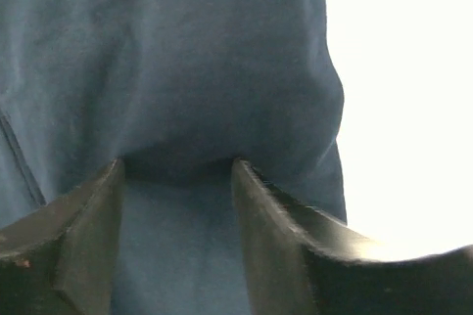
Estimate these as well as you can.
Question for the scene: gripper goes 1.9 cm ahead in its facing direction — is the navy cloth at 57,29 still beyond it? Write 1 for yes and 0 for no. 1
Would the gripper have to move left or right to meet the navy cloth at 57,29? Left
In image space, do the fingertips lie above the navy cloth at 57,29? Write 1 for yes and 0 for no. 0
